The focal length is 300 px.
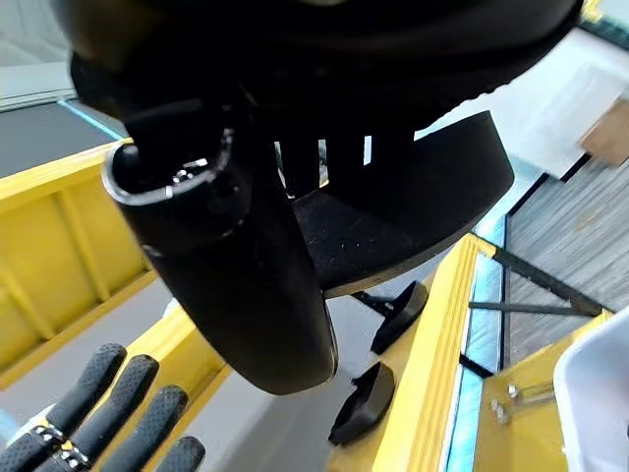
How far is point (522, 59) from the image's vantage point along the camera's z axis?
53 millimetres

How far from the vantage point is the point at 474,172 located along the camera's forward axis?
0.093 metres

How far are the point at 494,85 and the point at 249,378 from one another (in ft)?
0.300

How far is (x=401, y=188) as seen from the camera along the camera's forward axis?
88 mm

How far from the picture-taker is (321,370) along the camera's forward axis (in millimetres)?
88

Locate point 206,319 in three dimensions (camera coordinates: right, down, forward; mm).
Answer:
(-25, 17, 70)

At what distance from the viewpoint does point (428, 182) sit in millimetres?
87

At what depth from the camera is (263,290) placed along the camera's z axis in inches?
2.56

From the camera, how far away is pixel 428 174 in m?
0.088

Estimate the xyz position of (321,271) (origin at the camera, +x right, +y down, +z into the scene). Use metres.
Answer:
(0.002, 0.007, 0.084)

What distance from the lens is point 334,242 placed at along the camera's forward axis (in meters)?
0.086

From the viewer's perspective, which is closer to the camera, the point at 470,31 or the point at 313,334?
the point at 470,31

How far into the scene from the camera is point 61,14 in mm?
46

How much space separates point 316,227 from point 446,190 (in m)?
0.040

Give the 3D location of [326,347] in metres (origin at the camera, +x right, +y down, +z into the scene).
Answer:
(0.004, 0.029, 0.085)

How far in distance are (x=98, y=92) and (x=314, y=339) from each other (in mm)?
70

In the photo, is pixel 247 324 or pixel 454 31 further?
pixel 247 324

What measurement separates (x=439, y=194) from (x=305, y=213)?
40mm

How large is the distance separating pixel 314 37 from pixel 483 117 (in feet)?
0.264
